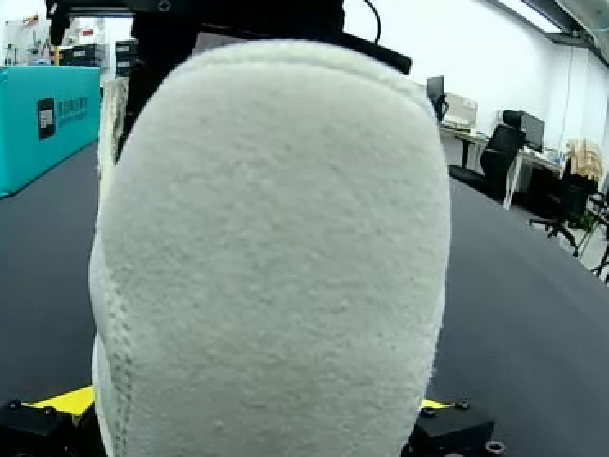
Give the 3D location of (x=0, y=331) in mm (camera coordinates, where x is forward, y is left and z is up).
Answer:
(122, 156, -52)

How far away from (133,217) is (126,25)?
3.32 metres

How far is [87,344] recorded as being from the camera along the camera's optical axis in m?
0.13

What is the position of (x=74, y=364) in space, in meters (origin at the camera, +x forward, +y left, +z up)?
(0.121, 0.101, -0.061)

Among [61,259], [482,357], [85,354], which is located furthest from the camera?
[61,259]

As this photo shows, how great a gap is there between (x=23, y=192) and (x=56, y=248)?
182 millimetres

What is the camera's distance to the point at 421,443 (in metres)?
0.06

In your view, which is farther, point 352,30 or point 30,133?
point 352,30

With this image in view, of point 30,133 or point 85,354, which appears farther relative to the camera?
point 30,133

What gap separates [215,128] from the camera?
0.04 meters

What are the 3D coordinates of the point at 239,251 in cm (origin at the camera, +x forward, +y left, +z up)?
(4.5, 0.9, -0.3)

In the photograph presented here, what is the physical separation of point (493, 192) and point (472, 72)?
1490mm

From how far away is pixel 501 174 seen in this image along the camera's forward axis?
2.70m

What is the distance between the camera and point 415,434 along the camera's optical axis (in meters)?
0.07

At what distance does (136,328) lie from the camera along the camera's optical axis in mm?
45

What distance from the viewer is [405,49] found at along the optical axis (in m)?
3.10

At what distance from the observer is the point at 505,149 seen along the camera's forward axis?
2.69 m

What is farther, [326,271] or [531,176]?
[531,176]

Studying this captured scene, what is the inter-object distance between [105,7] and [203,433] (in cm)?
13.1

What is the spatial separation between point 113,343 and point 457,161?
4.03m

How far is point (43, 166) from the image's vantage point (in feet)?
1.21

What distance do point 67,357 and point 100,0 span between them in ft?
0.50

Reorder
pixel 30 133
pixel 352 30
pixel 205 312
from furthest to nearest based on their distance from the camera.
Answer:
1. pixel 352 30
2. pixel 30 133
3. pixel 205 312
